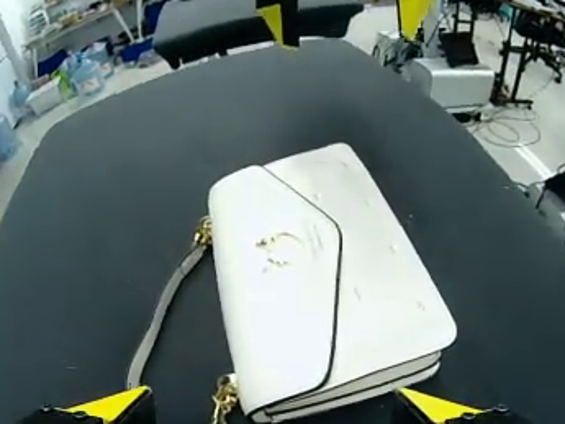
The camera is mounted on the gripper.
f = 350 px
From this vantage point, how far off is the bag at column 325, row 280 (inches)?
I'd say 8.6 inches.
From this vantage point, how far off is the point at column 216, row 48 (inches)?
I'd say 40.7 inches.
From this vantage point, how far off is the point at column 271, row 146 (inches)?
I'd say 17.0 inches.
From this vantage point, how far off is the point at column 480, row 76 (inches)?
I'd say 62.0 inches.
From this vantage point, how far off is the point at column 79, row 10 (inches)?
I'd say 130.6 inches.
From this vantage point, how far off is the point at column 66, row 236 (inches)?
I'd say 14.9 inches.
